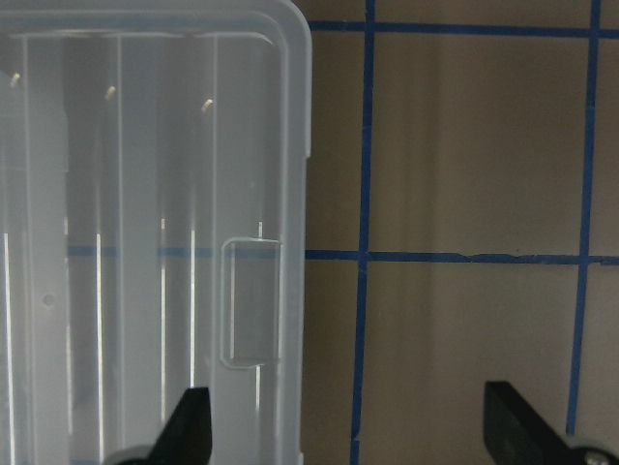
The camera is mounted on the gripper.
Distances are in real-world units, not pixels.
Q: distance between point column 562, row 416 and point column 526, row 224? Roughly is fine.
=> 9 in
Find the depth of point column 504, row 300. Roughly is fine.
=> 19 in
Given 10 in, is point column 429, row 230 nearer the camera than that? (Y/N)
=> N
